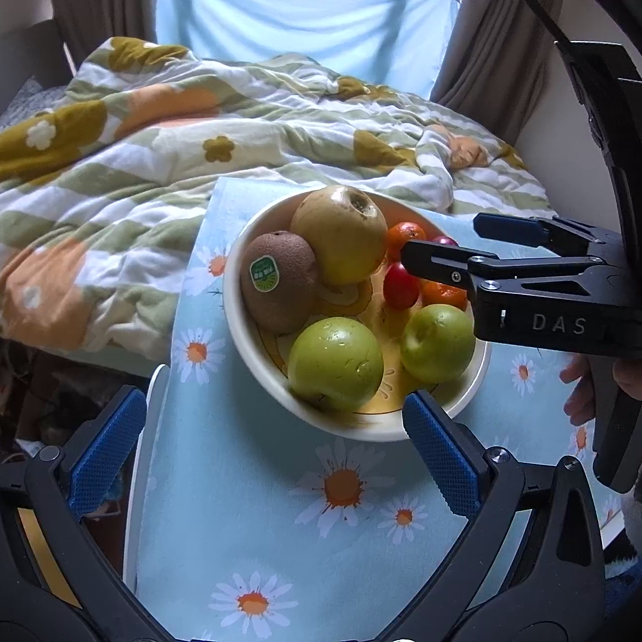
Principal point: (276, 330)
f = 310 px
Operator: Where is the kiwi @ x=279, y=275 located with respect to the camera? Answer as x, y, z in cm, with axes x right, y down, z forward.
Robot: (0.2, -1.5, 17.5)
